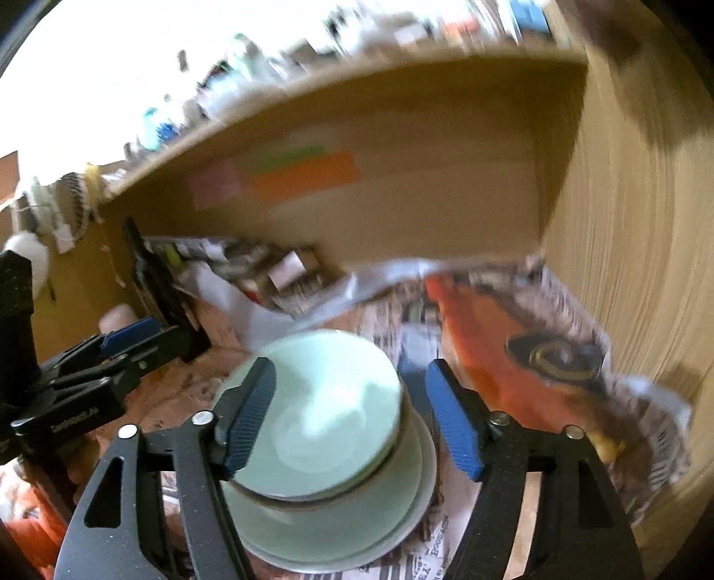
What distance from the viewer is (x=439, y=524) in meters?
0.15

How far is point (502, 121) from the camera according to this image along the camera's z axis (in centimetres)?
31.8

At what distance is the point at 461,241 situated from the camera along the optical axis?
0.45m

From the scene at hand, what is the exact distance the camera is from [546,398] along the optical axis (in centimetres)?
21.7

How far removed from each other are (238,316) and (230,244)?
0.422ft

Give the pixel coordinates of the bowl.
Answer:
(321, 415)

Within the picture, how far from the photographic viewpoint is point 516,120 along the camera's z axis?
30.9cm

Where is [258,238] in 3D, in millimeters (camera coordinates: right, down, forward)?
(-186, -120, 537)

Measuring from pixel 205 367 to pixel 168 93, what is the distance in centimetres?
45.7

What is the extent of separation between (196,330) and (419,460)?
0.42m

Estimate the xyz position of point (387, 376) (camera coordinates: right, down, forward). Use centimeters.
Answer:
(2.7, 5.6, 18.6)

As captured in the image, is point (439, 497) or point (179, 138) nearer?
point (439, 497)

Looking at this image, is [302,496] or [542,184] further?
[542,184]

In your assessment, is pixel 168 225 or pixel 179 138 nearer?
pixel 179 138

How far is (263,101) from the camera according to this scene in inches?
8.36

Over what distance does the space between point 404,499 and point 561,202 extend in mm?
408

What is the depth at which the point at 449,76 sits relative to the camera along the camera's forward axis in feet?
0.69

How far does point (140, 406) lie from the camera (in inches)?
13.45
